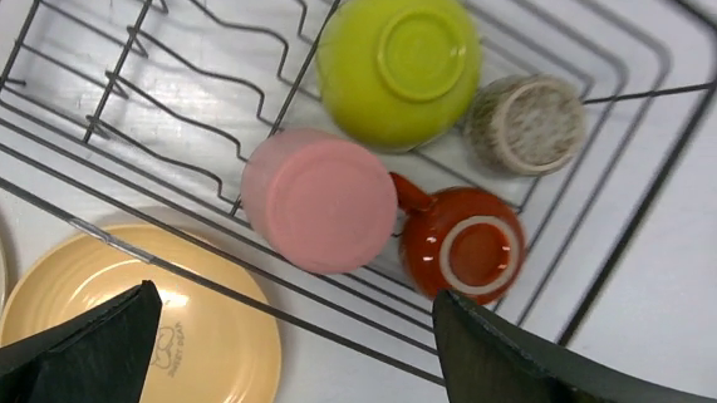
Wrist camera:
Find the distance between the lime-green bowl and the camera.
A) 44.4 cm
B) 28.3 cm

B

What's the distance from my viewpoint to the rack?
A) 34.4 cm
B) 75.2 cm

A

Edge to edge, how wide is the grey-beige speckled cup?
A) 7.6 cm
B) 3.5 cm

A

